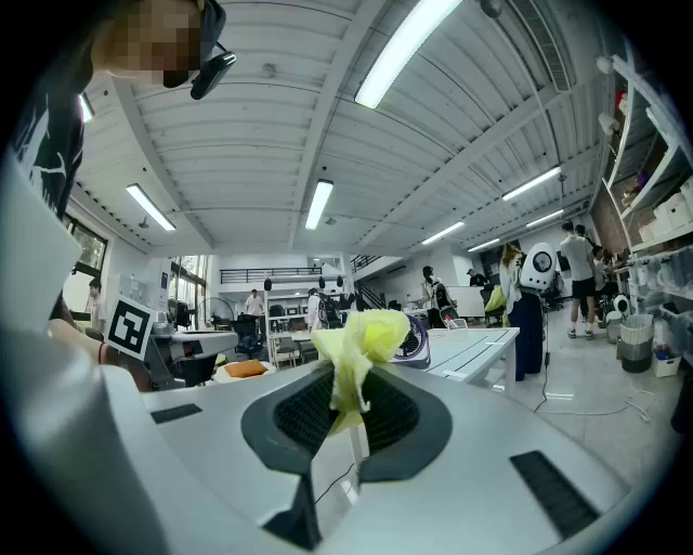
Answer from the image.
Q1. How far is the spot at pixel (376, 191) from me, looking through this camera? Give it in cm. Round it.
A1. Estimated at 260 centimeters.

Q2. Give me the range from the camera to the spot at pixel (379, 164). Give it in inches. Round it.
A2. 79 inches or so.

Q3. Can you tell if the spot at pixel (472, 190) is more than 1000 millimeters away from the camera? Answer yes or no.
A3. yes

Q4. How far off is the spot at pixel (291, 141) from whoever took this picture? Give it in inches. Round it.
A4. About 58 inches from the camera.

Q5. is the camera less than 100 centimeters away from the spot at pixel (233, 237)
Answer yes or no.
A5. no

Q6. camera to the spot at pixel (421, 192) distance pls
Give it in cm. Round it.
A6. Depth: 253 centimeters.

